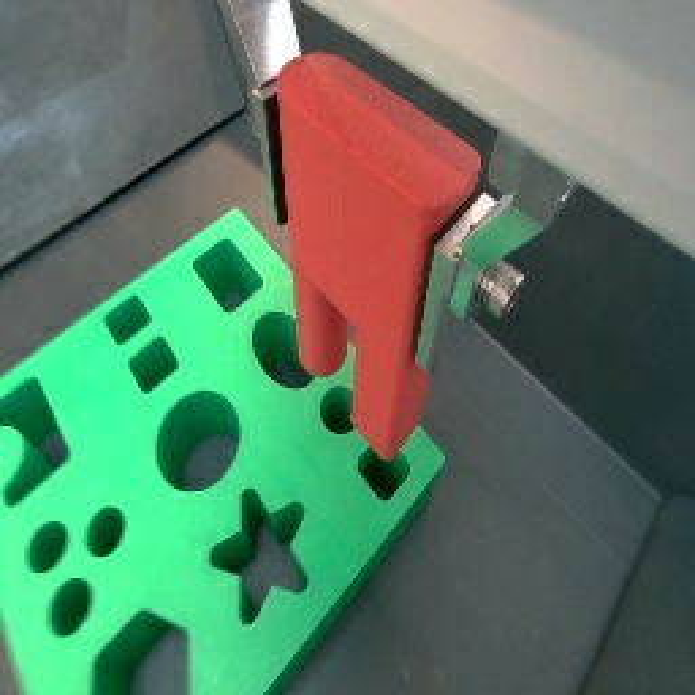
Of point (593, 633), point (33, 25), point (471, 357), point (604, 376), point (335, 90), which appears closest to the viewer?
point (335, 90)

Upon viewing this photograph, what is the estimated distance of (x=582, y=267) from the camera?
29.3cm

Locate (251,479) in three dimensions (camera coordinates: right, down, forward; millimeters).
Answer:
(-53, 60, 256)

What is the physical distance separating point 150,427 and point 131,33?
33.8 cm

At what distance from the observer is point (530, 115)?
70 millimetres

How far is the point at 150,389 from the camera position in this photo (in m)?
0.314

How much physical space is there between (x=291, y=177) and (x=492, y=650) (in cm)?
25.0

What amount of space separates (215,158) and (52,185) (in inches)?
6.13

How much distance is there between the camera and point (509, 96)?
2.79 inches

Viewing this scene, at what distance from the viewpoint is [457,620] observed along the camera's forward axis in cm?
27.1

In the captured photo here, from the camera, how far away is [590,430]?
1.079ft

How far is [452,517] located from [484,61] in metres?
0.266

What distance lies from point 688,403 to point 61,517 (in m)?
0.394

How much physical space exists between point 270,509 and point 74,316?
242 millimetres

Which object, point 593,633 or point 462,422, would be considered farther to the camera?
point 462,422

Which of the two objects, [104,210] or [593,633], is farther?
[104,210]

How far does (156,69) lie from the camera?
444 mm

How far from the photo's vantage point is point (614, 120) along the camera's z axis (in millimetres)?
61

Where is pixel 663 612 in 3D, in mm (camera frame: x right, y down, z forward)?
(197, 121, 255)

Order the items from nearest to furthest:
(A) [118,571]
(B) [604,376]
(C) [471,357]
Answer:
(A) [118,571]
(B) [604,376]
(C) [471,357]

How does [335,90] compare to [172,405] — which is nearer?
[335,90]

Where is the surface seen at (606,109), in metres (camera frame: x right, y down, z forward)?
(0.039, -0.026, 0.062)

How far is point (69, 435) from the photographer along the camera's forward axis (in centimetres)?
26.6
